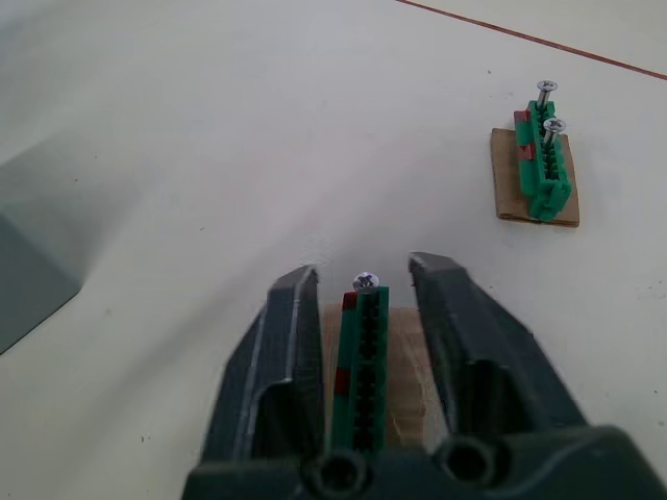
Distance from camera: which is greater, the green screw holder at pixel (360, 353) or the point at (554, 229)? Answer in a sentence.
=> For the green screw holder at pixel (360, 353) versus the point at (554, 229), the deeper object is the point at (554, 229).
Distance from camera: which is greater, the point at (541, 378) or the point at (296, 202)? Answer in a sentence.
=> For the point at (541, 378) versus the point at (296, 202), the deeper object is the point at (296, 202).
Distance from camera: which is greater, the point at (238, 394) or the point at (587, 174)? Answer in a sentence.
=> For the point at (238, 394) versus the point at (587, 174), the deeper object is the point at (587, 174).
Distance from camera: which is greater, the point at (507, 176) or the point at (316, 405)? Answer in a sentence.
=> For the point at (507, 176) versus the point at (316, 405), the deeper object is the point at (507, 176).
